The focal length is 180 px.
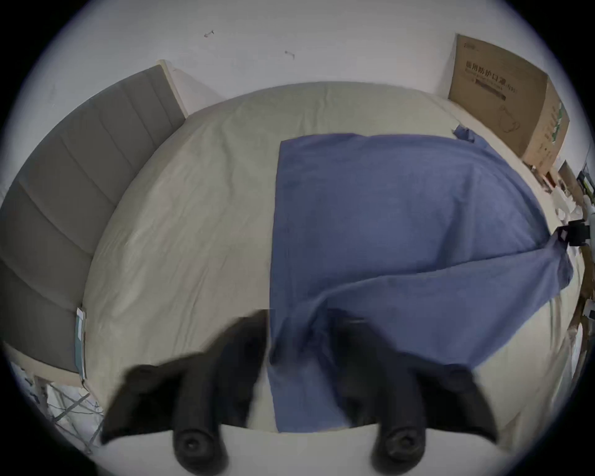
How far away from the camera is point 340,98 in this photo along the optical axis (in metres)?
0.447

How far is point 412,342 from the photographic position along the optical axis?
0.407 ft

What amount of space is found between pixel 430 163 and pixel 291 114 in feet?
1.152

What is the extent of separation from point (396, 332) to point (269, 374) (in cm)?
12.2

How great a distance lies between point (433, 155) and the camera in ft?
0.834

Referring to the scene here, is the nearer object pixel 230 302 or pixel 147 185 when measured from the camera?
pixel 230 302

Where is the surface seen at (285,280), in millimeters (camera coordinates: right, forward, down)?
(-12, 171, 41)

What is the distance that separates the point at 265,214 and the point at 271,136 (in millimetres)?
217

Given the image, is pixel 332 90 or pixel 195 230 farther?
pixel 332 90

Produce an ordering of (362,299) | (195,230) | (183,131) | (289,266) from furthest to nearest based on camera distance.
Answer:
(183,131)
(195,230)
(289,266)
(362,299)

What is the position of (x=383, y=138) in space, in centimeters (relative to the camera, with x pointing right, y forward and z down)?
(17.1, 28.8, -19.9)

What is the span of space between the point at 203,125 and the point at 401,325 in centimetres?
70.9

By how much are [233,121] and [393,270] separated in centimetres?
54.8

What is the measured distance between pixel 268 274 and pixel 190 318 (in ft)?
0.339

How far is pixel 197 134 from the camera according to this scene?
425 mm

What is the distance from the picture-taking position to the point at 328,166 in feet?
0.828

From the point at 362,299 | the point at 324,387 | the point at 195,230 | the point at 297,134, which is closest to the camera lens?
the point at 324,387

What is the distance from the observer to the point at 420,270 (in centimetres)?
15.7

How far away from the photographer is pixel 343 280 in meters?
0.163

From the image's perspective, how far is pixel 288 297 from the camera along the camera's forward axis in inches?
6.35

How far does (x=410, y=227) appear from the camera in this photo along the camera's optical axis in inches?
7.20

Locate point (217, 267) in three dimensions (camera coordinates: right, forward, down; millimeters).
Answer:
(-93, 188, 33)

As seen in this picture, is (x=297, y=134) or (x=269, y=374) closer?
(x=269, y=374)
